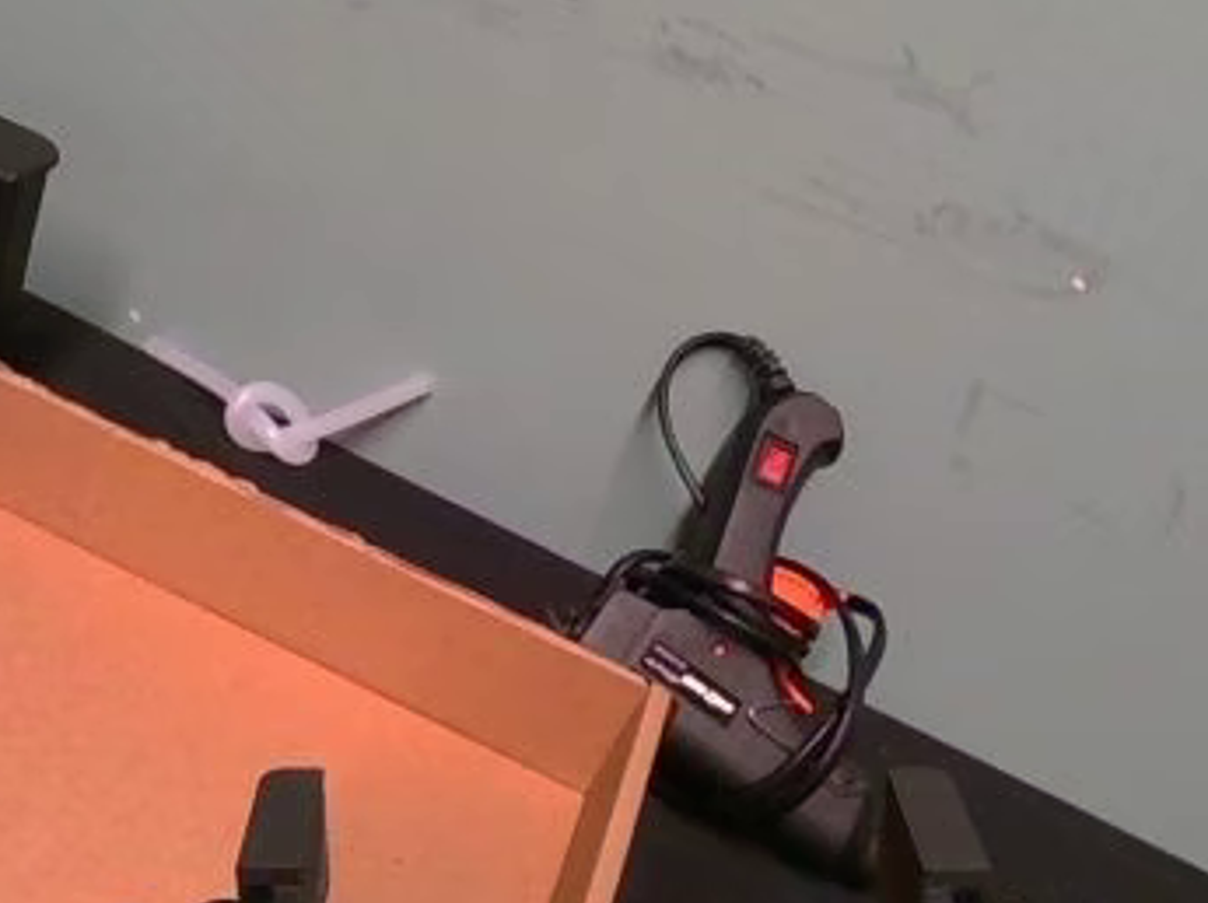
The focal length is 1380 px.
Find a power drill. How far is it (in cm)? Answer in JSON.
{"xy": [716, 621], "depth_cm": 36.1}
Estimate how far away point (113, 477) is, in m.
0.36
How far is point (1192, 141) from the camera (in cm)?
34.8
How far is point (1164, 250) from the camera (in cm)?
36.0
